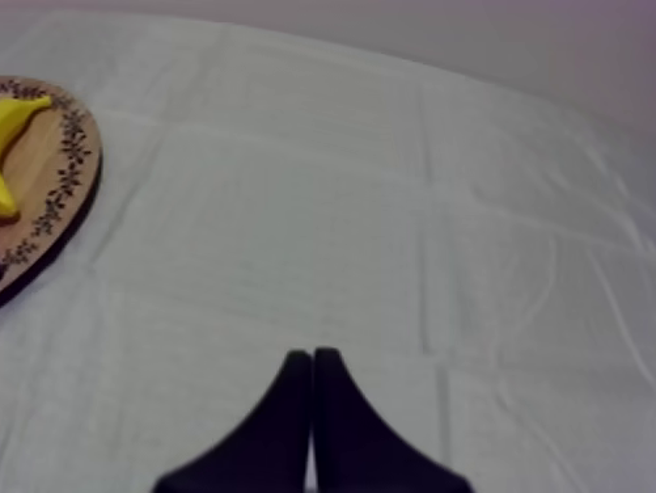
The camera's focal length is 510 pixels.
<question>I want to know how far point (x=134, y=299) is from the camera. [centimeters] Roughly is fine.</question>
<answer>approx. 29 cm</answer>
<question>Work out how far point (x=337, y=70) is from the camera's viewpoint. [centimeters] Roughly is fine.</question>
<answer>approx. 55 cm</answer>
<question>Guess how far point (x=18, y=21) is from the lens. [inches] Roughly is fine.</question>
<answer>approx. 20 in</answer>
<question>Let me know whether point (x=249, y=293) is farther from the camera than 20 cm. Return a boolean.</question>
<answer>true</answer>
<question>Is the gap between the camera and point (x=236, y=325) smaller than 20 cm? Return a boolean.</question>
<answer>false</answer>
